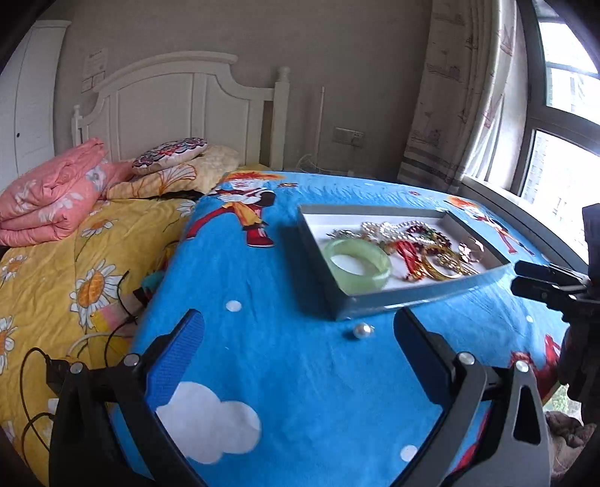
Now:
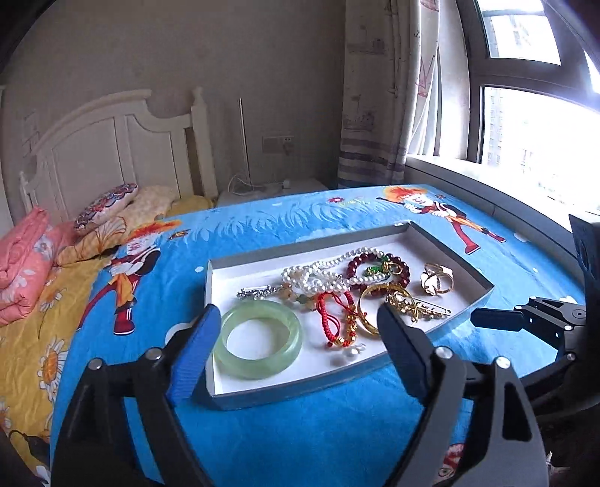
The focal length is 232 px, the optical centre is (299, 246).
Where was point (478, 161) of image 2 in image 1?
[519, 195]
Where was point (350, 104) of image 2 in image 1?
[421, 118]
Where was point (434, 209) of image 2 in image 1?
[485, 219]
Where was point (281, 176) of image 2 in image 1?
[346, 166]
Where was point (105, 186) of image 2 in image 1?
[169, 137]
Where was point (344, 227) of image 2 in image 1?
hidden
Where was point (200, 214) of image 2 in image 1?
[301, 175]
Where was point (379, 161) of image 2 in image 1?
[438, 174]
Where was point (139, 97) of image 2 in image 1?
[224, 61]
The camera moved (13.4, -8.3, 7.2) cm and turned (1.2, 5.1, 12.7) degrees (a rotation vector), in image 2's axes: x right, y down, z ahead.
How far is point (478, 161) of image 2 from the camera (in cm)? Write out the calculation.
Match in image 1: (519, 195)
Lens distortion: too large to triangulate
Depth ≈ 75.9 cm
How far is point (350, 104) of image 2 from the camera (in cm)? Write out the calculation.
Match in image 1: (421, 118)
Lens distortion: too large to triangulate
Depth ≈ 83.7 cm
